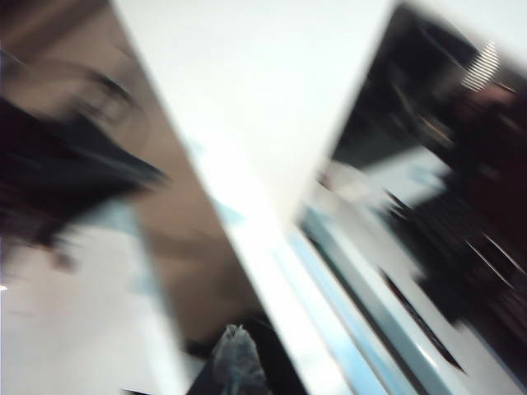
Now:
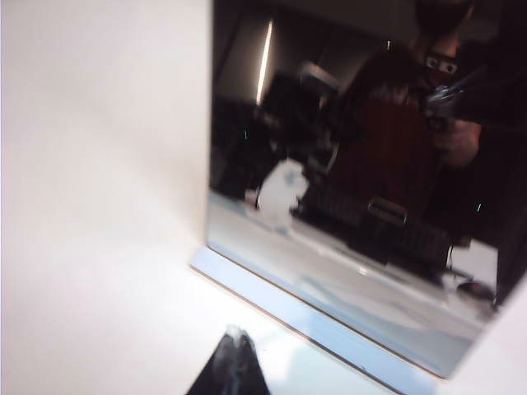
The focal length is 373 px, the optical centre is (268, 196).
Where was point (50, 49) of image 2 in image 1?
out of view
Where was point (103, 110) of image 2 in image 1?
out of view
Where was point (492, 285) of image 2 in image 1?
out of view
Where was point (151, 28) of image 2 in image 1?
out of view
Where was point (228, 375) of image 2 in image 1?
on the gripper
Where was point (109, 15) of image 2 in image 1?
out of view
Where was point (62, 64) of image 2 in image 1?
out of view
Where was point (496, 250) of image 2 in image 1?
out of view
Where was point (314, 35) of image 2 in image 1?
out of view
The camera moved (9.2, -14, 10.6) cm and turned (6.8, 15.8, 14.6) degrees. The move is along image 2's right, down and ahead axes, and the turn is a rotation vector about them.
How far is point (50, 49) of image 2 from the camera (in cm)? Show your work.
Match in image 1: out of view, so can't triangulate
Estimated depth ≈ 43.6 cm
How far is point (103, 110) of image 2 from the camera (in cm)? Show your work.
Match in image 1: out of view, so can't triangulate
Estimated depth ≈ 37.9 cm
